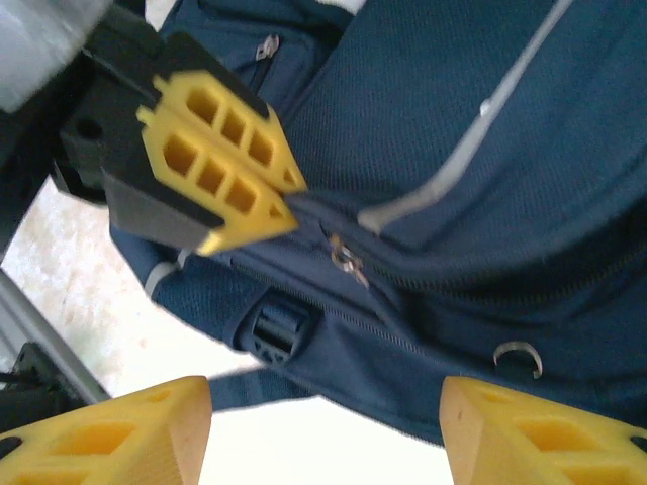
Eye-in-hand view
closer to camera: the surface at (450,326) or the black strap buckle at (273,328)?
surface at (450,326)
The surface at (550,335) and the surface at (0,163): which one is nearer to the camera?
surface at (0,163)
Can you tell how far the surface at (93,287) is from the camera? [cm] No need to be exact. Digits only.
41
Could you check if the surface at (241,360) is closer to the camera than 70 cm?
Yes
